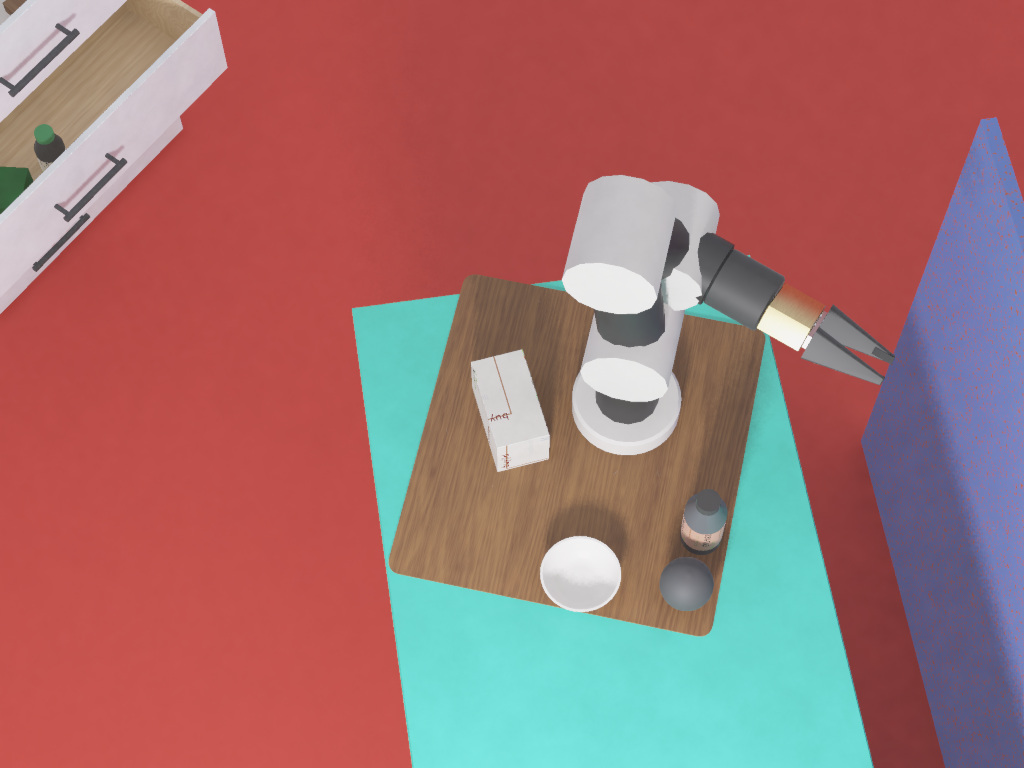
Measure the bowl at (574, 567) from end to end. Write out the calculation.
Physical span ~ 9.7 cm
Opposite edges: (553, 546), (608, 601)
Span in pixels = sqrt((608 - 553)**2 + (601 - 546)**2) = 78 px
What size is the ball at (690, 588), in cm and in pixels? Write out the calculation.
Physical span ~ 6.5 cm
Opposite edges: (667, 565), (705, 603)
Span in pixels = sqrt((705 - 667)**2 + (603 - 565)**2) = 54 px
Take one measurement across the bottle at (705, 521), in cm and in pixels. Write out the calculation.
Physical span ~ 5.0 cm
Opposite edges: (683, 516), (723, 526)
Span in pixels = sqrt((723 - 683)**2 + (526 - 516)**2) = 41 px
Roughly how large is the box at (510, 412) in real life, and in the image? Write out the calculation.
Physical span ~ 14.4 cm
Opposite edges: (494, 356), (526, 464)
Span in pixels = sqrt((526 - 494)**2 + (464 - 356)**2) = 113 px
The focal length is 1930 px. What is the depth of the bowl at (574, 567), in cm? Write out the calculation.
Depth = focal length * physical span / span in pixels = 1930 * 9.7 / 78 = 240.0 cm
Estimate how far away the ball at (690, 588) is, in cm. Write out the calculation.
Depth = focal length * physical span / span in pixels = 1930 * 6.5 / 54 = 232.3 cm
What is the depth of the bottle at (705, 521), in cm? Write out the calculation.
Depth = focal length * physical span / span in pixels = 1930 * 5.0 / 41 = 235.4 cm
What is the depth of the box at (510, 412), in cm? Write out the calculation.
Depth = focal length * physical span / span in pixels = 1930 * 14.4 / 113 = 245.9 cm
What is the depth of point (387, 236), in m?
3.47
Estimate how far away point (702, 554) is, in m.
2.43
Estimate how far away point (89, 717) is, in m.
3.07
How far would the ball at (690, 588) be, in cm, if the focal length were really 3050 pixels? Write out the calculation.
Depth = focal length * physical span / span in pixels = 3050 * 6.5 / 54 = 367.1 cm
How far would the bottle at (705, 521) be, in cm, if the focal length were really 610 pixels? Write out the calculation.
Depth = focal length * physical span / span in pixels = 610 * 5.0 / 41 = 74.4 cm
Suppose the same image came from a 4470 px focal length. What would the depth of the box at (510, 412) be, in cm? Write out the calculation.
Depth = focal length * physical span / span in pixels = 4470 * 14.4 / 113 = 569.6 cm
